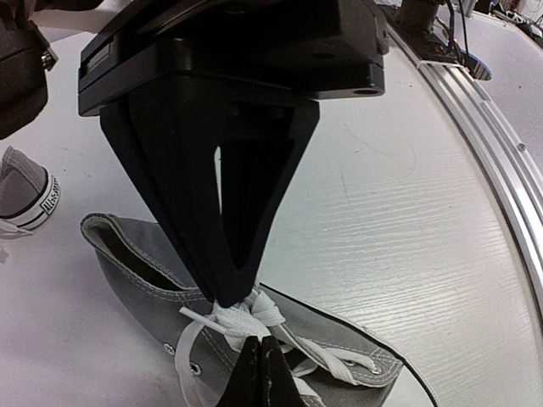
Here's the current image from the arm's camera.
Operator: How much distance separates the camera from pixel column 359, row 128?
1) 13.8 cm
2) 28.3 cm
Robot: 2) 28.3 cm
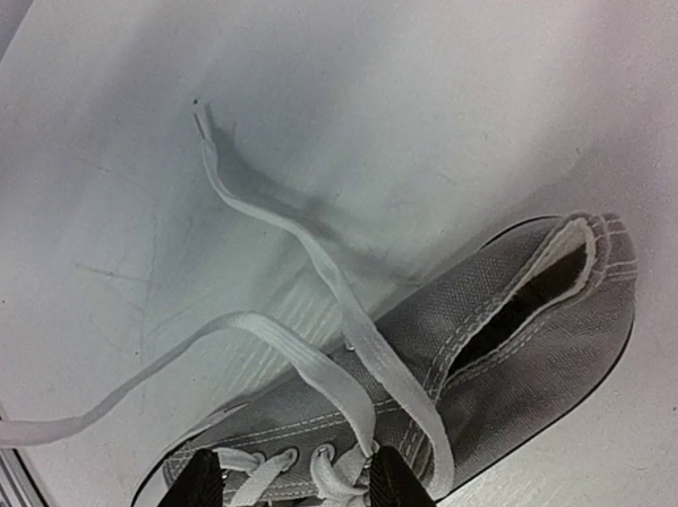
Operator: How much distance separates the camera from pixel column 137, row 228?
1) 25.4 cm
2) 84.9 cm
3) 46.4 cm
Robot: 1) 25.4 cm
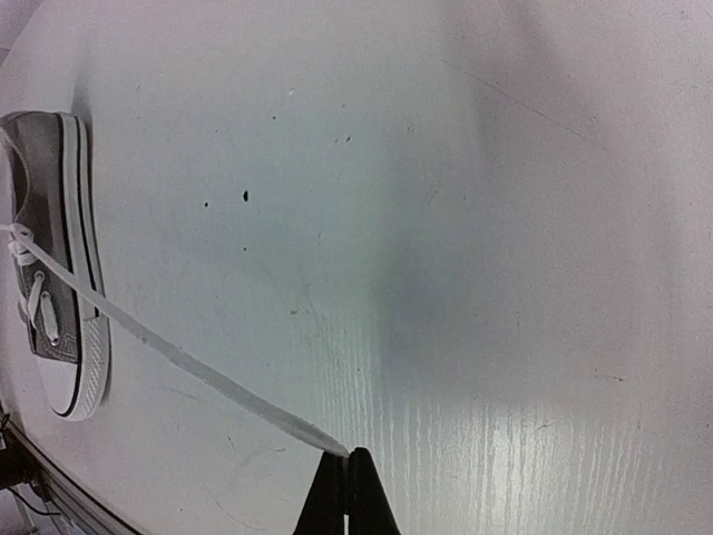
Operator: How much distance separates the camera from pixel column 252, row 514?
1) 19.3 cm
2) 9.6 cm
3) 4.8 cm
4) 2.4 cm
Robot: 1) 19.3 cm
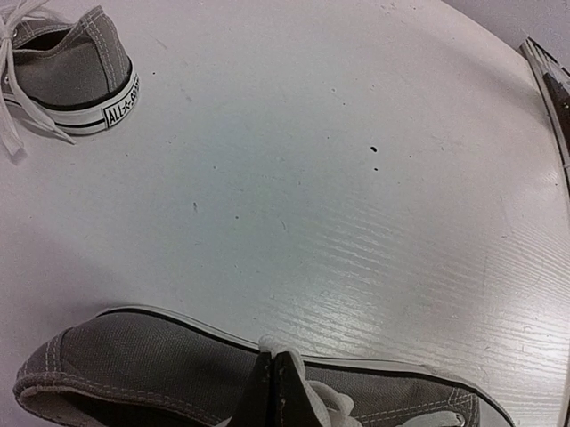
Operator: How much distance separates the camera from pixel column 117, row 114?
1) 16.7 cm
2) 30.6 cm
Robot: 1) 16.7 cm
